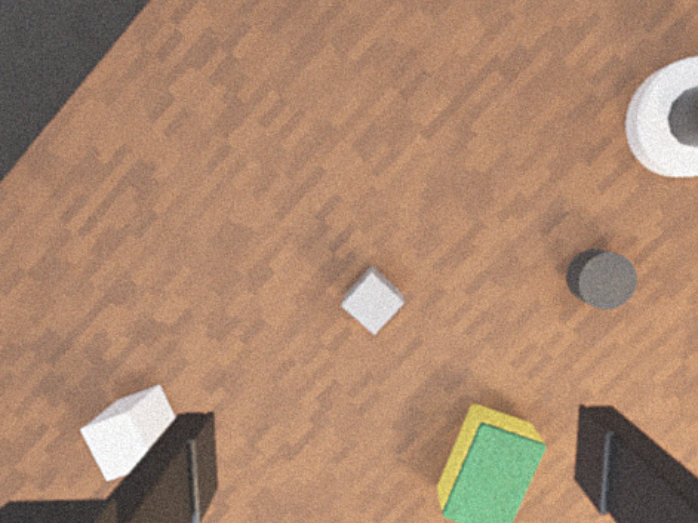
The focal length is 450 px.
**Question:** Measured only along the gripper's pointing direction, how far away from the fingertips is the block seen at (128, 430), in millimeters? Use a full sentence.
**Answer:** To be level with the block seen at (128, 430), the gripper must still advance 223 mm.

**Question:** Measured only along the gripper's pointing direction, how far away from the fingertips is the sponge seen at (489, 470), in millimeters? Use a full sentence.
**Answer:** To be level with the sponge seen at (489, 470), the gripper must still advance 226 mm.

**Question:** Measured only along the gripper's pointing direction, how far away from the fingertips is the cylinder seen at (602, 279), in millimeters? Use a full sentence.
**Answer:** To be level with the cylinder seen at (602, 279), the gripper must still advance 233 mm.

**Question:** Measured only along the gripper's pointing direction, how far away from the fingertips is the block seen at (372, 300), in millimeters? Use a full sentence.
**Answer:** To be level with the block seen at (372, 300), the gripper must still advance 231 mm.

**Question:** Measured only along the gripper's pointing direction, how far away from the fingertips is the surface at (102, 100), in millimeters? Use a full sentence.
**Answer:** To be level with the surface at (102, 100), the gripper must still advance 273 mm.

